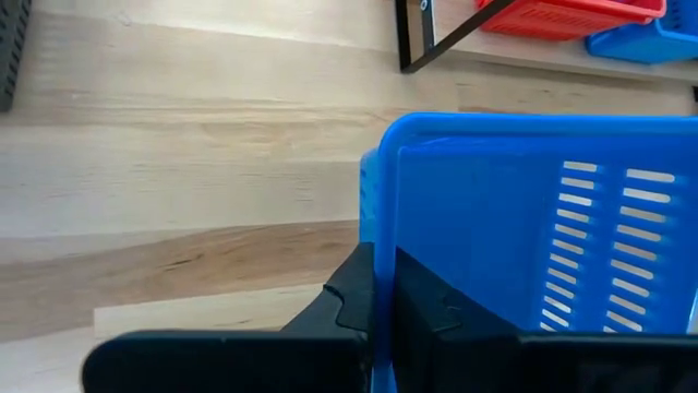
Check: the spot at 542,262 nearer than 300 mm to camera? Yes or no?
yes
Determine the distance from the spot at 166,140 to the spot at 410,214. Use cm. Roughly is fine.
17 cm
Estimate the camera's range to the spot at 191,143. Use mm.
235 mm
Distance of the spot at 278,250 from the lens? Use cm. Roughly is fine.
25 cm
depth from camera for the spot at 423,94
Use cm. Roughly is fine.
30 cm
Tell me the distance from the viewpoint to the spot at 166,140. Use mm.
230 mm
